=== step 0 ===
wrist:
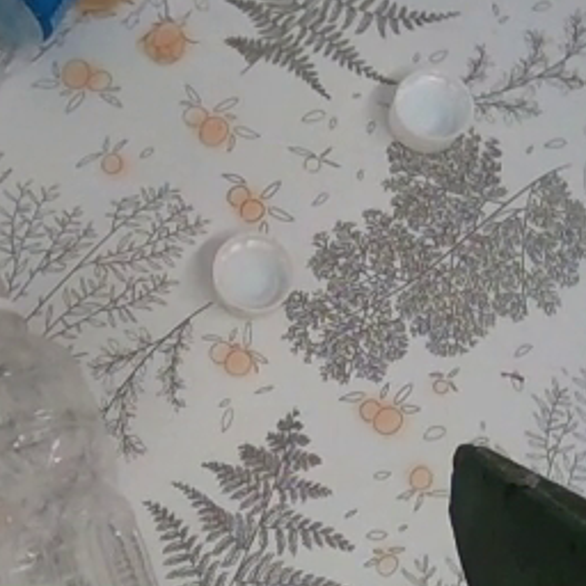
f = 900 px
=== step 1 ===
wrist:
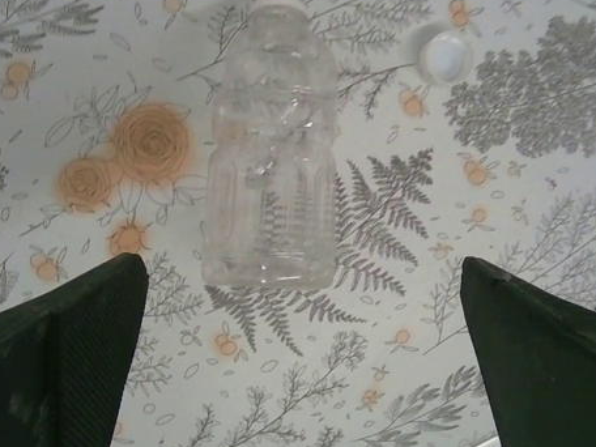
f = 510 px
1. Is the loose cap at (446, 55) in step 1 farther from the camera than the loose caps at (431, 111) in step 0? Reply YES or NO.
NO.
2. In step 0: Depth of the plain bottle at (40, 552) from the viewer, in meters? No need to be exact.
0.32 meters.
